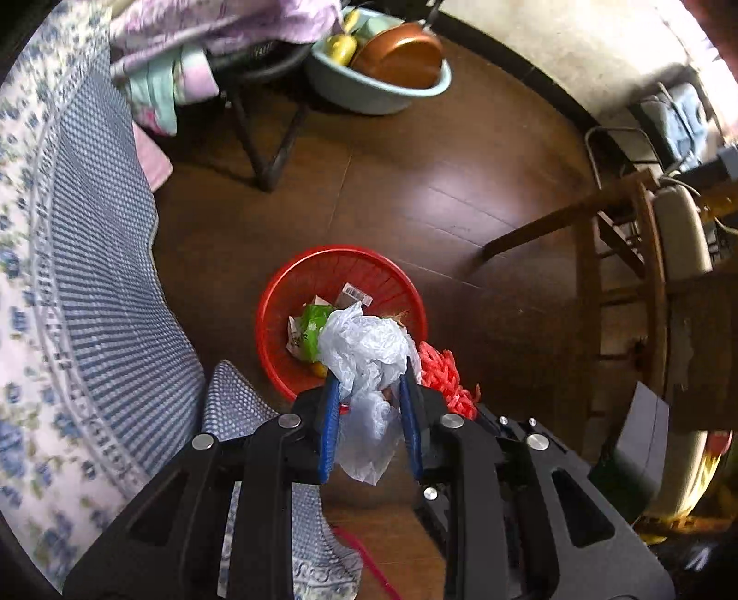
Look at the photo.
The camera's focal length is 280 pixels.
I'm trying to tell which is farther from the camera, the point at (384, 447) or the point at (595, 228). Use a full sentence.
Of the point at (384, 447) and the point at (595, 228), the one farther from the camera is the point at (595, 228).
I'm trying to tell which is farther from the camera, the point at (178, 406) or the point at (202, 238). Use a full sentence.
Of the point at (178, 406) and the point at (202, 238), the one farther from the camera is the point at (202, 238).
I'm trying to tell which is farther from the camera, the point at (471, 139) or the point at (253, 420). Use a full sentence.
Of the point at (471, 139) and the point at (253, 420), the one farther from the camera is the point at (471, 139).
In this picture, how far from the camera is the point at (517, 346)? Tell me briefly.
The point at (517, 346) sits 631mm from the camera.
